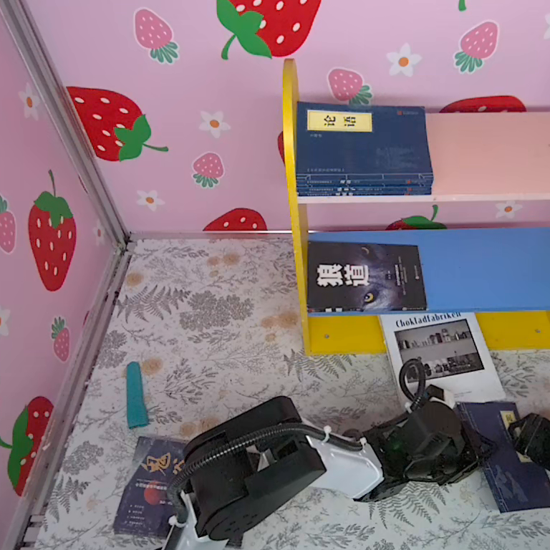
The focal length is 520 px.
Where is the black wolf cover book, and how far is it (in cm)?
(344, 276), 95.4 cm
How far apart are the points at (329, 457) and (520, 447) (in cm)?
39.1
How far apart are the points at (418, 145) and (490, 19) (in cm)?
34.8
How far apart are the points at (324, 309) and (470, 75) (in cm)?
51.8
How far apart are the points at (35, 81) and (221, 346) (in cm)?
58.9
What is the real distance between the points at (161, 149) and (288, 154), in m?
0.546
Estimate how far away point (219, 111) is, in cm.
104.3
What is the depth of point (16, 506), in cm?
88.9
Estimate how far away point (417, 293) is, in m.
0.944
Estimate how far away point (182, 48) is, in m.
0.945
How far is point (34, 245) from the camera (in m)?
0.944
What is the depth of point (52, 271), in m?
1.007
